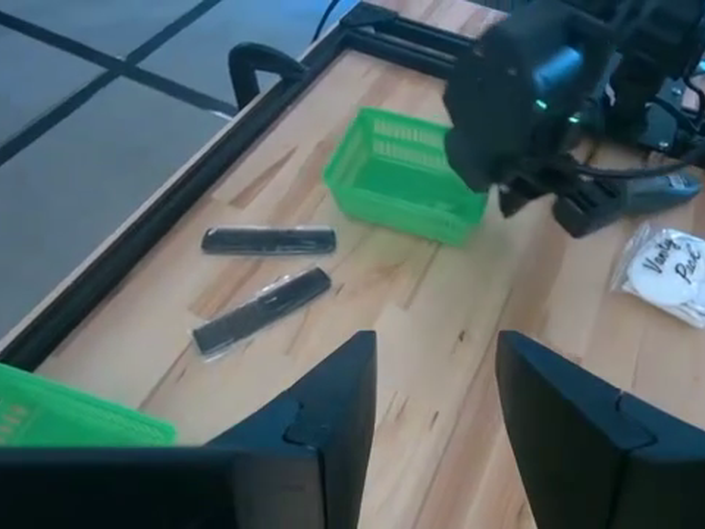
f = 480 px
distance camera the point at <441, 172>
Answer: 0.509 meters
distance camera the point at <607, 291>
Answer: 0.426 meters
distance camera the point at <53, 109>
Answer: 1.883 meters
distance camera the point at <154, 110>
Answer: 1.868 meters
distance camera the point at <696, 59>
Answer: 0.431 meters
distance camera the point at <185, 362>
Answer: 0.410 meters
